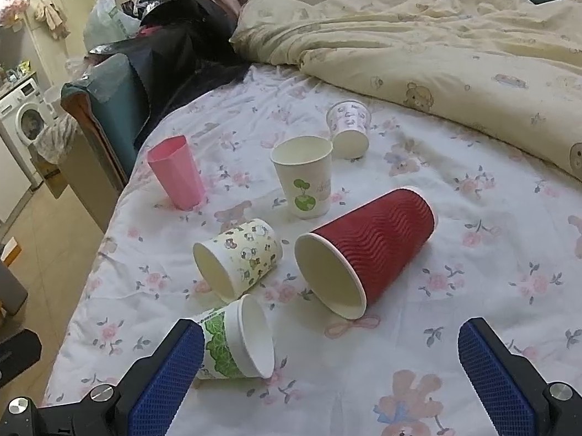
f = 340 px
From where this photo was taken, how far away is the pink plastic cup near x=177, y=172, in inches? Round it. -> roughly 17 in
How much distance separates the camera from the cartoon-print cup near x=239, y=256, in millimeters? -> roughly 300 mm
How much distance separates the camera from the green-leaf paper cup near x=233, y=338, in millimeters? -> roughly 232 mm
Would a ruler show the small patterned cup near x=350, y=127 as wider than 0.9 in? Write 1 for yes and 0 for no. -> 1
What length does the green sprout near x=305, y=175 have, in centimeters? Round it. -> roughly 10 cm
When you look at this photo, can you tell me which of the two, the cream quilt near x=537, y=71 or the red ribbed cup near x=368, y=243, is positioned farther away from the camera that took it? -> the cream quilt
